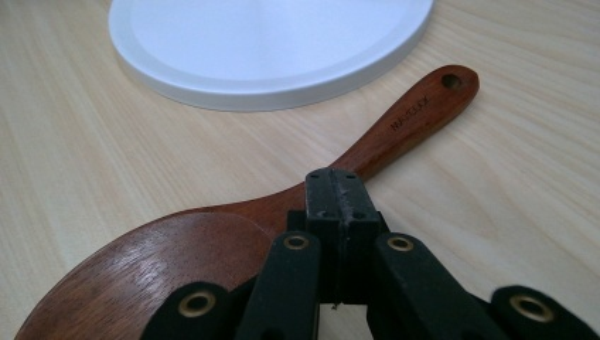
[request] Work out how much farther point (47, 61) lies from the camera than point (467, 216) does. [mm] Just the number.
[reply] 77
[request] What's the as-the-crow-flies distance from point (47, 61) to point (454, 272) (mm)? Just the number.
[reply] 261
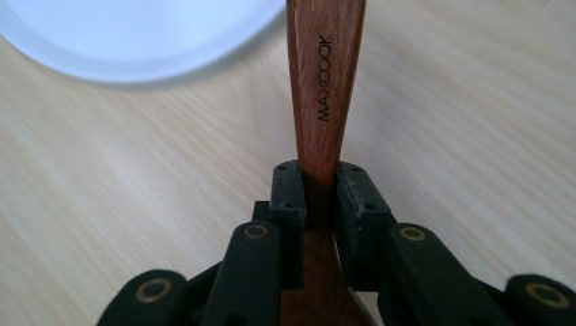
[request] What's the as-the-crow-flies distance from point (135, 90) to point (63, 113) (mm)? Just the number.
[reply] 44
